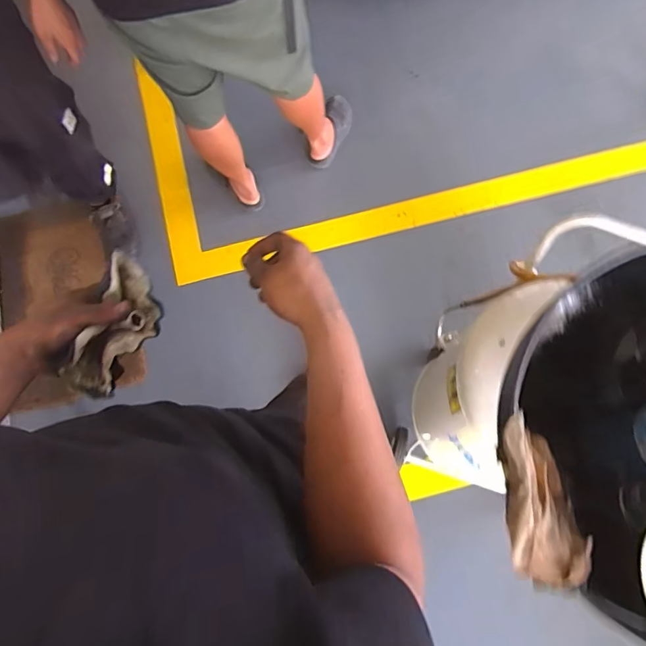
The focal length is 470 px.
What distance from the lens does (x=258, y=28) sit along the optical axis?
975mm

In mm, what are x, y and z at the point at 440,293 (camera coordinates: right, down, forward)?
(403, -100, 1613)

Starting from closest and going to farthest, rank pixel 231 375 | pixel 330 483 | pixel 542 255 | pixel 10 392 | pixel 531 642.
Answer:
pixel 330 483 < pixel 10 392 < pixel 542 255 < pixel 231 375 < pixel 531 642

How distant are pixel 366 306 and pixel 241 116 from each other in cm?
74.2

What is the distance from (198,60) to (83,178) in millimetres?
560

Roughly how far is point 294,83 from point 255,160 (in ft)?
1.38

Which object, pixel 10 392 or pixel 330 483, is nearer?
pixel 330 483

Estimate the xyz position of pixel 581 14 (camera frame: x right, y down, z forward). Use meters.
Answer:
(0.954, -1.136, 1.731)

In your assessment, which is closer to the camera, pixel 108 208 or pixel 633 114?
pixel 108 208

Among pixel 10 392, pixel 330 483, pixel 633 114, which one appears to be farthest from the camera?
pixel 633 114

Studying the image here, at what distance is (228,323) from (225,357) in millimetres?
97

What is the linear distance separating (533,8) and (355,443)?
195.7 centimetres

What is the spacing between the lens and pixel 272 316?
134.2 cm

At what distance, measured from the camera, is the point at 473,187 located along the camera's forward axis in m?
1.60

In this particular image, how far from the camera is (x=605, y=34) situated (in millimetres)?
1741

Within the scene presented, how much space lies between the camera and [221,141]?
1.28m

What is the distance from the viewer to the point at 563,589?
41.3 centimetres

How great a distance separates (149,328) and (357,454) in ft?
0.94

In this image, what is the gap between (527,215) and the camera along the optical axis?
1563 millimetres

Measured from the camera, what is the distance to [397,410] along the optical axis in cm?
139.1

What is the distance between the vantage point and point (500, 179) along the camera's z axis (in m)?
1.64

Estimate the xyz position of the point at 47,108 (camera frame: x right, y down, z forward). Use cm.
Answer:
(-59.6, -46.3, 101.7)
